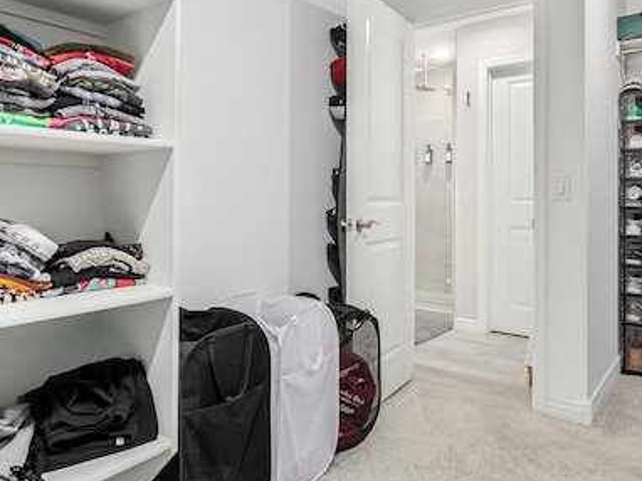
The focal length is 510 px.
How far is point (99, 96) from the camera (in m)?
1.343
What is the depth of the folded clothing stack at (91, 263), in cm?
134.9
